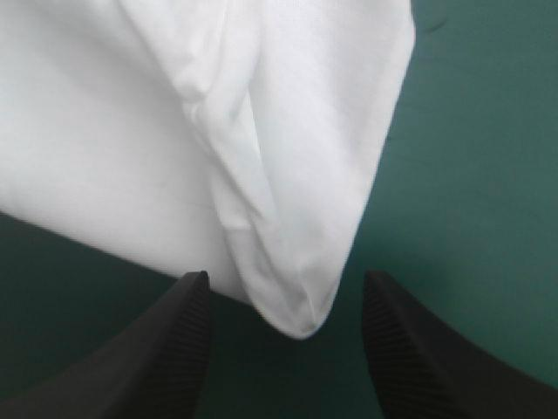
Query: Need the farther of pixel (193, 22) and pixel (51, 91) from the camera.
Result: pixel (51, 91)
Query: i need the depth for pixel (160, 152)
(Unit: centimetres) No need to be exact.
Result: 14
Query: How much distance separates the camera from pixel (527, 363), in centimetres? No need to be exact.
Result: 14
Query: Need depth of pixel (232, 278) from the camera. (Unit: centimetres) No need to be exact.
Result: 14
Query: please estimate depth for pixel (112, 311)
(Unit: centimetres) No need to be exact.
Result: 15
